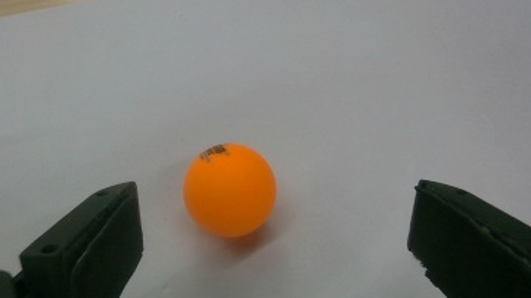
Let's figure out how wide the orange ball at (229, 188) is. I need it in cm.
Maybe 3.8 cm.

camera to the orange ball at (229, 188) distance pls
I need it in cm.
Looks like 12.4 cm.

